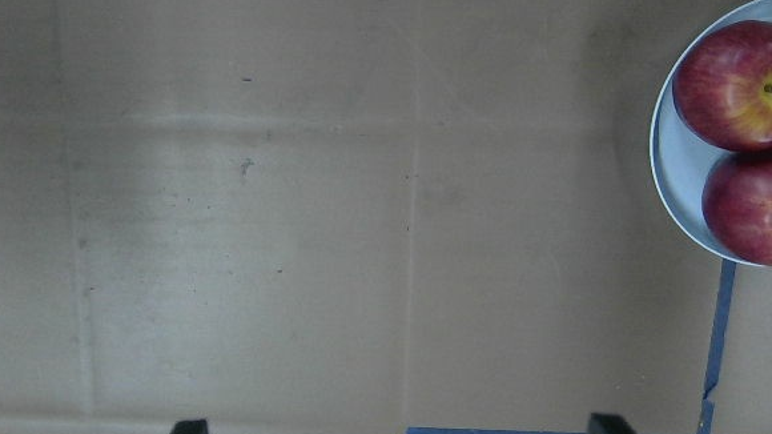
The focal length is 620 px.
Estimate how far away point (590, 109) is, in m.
0.423
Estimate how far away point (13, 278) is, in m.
0.462
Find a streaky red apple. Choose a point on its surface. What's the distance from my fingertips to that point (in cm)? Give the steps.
Where the fingertips would meet: at (394, 433), depth ≈ 16.0 cm
Streaky red apple: at (723, 79), depth ≈ 35.3 cm
Ahead = object depth − fingertip depth = 35.3 − 16.0 = 19.3 cm
Right of the fingertips ≈ 20.3 cm
Down from the fingertips ≈ -13.3 cm
Distance = √(ahead² + right² + down²) = √(19.3² + 20.3² + (-13.3)²) = 31.0 cm
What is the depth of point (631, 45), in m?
0.414
